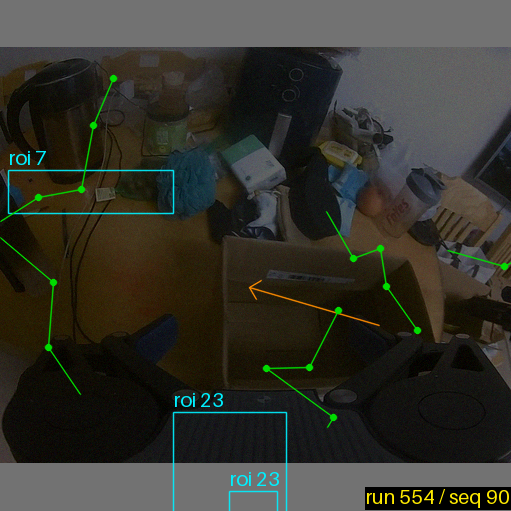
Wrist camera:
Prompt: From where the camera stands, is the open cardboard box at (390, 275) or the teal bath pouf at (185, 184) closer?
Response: open cardboard box

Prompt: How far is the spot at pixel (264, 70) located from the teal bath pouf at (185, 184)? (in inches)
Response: 12.8

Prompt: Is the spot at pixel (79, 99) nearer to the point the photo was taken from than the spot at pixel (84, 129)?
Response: yes

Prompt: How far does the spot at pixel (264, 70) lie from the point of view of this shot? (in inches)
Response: 19.1

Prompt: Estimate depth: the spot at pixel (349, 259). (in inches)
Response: 12.9

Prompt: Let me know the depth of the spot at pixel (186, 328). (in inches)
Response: 15.3

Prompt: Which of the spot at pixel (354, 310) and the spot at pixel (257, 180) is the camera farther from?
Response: spot at pixel (257, 180)

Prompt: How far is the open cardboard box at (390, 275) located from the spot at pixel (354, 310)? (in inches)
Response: 4.0

